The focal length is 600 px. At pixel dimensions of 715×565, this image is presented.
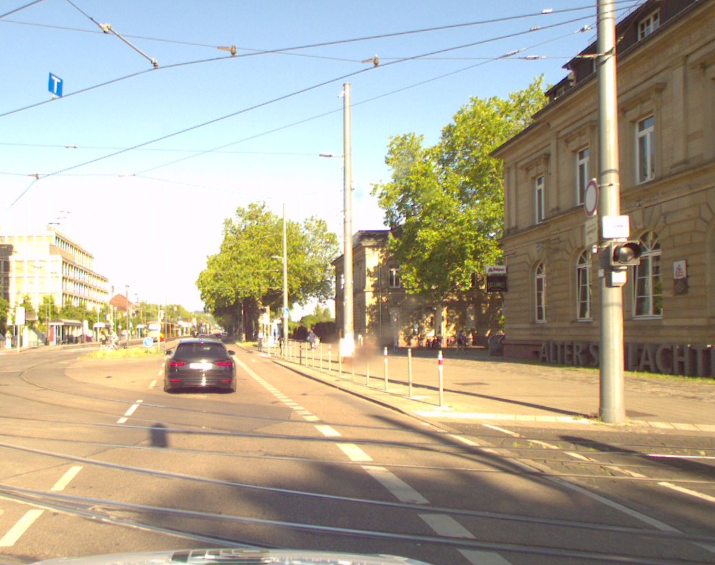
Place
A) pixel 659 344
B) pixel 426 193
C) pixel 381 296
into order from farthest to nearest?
1. pixel 381 296
2. pixel 426 193
3. pixel 659 344

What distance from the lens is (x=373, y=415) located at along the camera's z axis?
11.1m

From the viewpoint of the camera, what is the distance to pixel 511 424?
1035 cm

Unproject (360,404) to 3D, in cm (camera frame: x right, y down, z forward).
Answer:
(-7, 255, 1287)

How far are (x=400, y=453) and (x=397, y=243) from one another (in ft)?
156

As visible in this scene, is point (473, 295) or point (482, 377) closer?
point (482, 377)

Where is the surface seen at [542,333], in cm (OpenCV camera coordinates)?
(761, 232, 2909)

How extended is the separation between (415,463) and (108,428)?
4786mm

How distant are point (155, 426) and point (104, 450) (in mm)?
2066

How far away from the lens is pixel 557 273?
2698 cm

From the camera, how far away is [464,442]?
28.1 ft

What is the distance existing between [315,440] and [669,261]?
16239 millimetres

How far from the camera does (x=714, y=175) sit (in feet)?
64.2

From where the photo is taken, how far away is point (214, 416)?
10.2 meters

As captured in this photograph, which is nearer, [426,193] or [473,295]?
[426,193]

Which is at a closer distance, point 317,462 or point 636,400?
point 317,462

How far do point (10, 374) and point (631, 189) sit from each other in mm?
22705

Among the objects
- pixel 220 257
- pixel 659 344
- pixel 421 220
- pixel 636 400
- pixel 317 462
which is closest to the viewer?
pixel 317 462

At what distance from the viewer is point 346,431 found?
9030 millimetres

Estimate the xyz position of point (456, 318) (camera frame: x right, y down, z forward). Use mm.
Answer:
(8497, 3471, 60533)

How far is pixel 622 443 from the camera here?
890 cm

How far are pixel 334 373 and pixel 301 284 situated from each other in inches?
2222

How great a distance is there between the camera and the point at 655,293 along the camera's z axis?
72.7ft
